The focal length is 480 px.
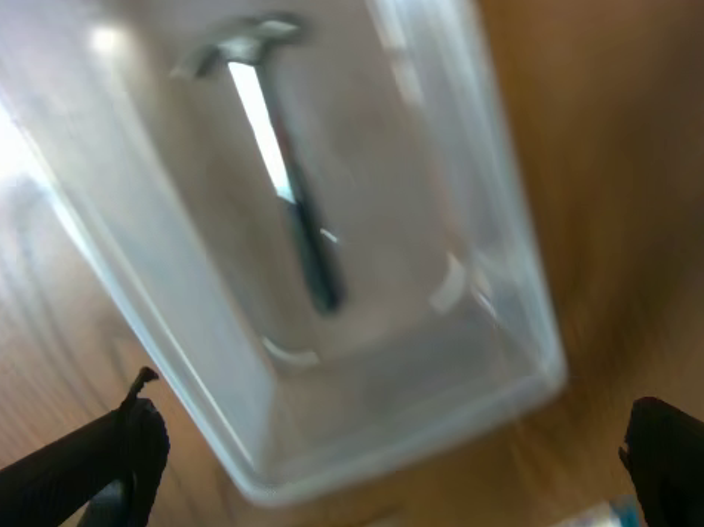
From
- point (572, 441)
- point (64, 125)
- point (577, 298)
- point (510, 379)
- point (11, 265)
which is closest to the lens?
point (510, 379)

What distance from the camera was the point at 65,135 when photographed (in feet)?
0.954

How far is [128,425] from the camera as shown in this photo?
8.5 centimetres

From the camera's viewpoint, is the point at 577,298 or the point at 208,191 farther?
the point at 577,298

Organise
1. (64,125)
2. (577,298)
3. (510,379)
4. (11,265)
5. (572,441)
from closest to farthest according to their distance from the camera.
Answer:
(510,379)
(64,125)
(11,265)
(577,298)
(572,441)

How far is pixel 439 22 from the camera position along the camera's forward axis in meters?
0.286

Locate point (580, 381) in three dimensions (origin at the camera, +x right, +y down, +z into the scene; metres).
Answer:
(0.187, 0.096, 0.378)

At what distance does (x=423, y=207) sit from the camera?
1.056 feet

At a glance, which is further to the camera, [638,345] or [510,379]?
[638,345]

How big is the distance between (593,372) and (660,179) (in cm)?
15.9

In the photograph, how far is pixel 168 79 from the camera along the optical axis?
28.5 cm

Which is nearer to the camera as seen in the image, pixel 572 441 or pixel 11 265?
pixel 11 265

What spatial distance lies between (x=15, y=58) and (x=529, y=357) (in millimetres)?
327

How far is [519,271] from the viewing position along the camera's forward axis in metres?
0.343

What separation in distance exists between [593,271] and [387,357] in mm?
168

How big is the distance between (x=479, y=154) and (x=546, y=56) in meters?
0.074

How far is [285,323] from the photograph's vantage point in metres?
0.339

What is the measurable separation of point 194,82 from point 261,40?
4.6 cm

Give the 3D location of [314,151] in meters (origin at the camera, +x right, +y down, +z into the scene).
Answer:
(-0.022, -0.070, 0.305)

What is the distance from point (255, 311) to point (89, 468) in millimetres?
260

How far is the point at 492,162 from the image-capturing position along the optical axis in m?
0.316

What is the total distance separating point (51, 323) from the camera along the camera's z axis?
0.326 meters

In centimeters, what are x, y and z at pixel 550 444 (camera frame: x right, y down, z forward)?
(16.9, 15.4, 39.5)
